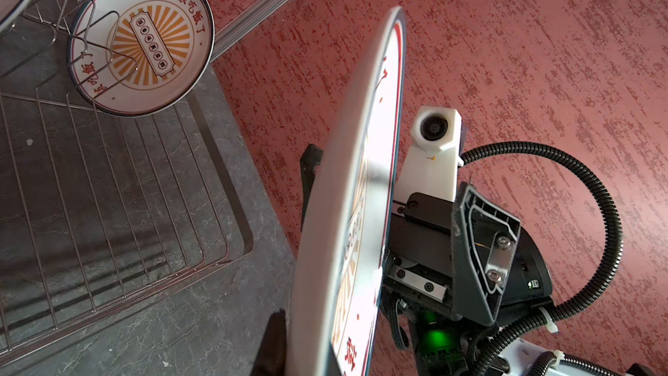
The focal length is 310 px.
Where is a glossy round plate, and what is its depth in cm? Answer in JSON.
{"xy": [141, 43], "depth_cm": 38.0}
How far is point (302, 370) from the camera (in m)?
0.063
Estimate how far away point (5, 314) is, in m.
0.231
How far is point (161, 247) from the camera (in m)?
0.382
